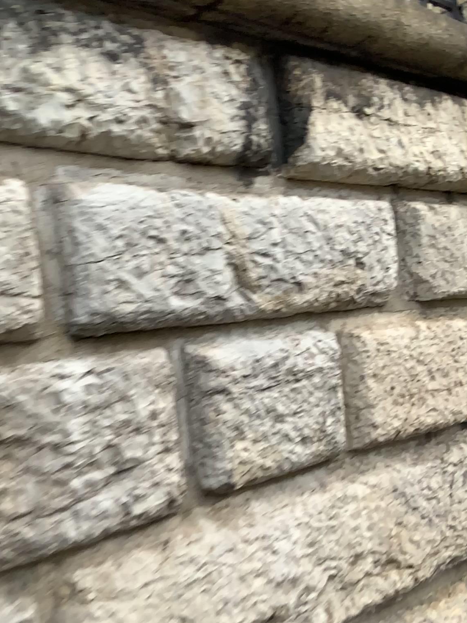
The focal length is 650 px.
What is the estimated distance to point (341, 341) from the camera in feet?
6.69

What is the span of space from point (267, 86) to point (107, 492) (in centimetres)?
123

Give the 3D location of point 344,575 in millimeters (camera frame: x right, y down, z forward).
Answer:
(323, 767, 1914)

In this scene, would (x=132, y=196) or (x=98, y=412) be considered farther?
(x=132, y=196)

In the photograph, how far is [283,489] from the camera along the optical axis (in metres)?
1.85

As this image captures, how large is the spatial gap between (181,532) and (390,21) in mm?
1710

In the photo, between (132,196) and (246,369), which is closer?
(132,196)

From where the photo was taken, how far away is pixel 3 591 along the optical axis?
131 centimetres

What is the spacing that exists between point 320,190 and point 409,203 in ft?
1.46

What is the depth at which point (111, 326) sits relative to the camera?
5.07 feet

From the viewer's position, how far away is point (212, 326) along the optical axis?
1.78 m

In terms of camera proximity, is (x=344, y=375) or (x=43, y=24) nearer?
(x=43, y=24)

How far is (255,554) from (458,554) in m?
0.97

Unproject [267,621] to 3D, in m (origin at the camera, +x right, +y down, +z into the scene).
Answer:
(0.09, 0.80, 1.70)

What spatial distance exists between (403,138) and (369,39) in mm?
361

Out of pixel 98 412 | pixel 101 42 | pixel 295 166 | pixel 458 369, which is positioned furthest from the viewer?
pixel 458 369

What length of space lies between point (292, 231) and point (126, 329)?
61cm

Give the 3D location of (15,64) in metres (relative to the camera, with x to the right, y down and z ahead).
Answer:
(-0.47, -0.53, 1.39)

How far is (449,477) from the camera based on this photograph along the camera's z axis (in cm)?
229

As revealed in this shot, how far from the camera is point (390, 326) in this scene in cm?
219

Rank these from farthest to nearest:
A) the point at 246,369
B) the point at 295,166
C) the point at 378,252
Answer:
the point at 378,252
the point at 295,166
the point at 246,369

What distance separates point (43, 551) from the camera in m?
1.35

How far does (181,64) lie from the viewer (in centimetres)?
171
